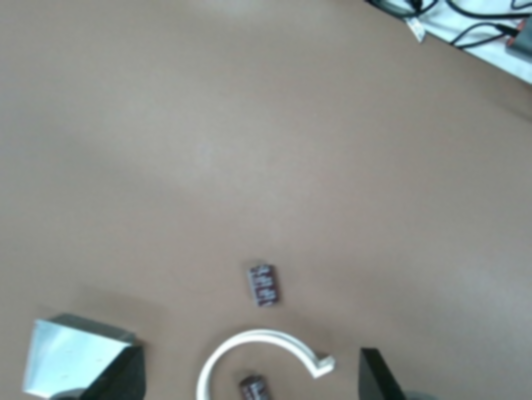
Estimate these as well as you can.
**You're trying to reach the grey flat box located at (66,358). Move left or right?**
Left, as far as I can tell.

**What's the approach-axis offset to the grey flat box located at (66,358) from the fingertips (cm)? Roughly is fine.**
28 centimetres in the pointing direction.

